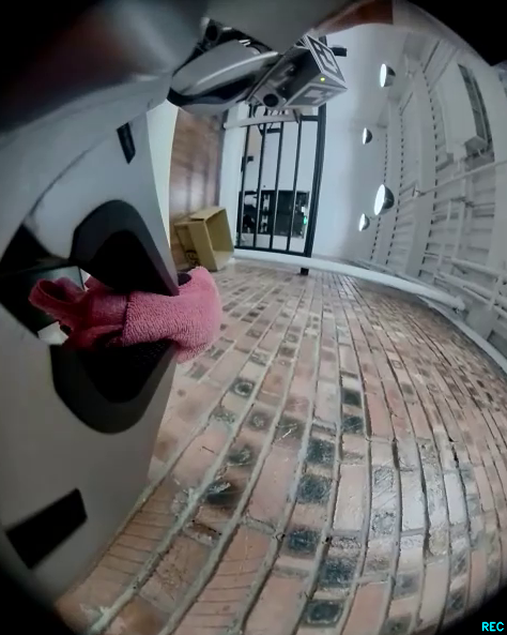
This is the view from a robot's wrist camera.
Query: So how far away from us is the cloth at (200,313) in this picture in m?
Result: 0.102 meters
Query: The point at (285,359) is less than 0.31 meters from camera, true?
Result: No
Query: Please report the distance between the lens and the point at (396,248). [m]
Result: 3.026 meters
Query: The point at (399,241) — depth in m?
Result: 2.858 meters
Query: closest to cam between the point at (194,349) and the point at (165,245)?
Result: The point at (165,245)
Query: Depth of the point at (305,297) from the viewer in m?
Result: 0.946 meters
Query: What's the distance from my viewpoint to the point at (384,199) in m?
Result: 1.738 meters
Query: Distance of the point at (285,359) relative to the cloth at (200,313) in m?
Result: 0.376 meters
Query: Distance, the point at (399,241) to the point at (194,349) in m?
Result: 4.862 meters
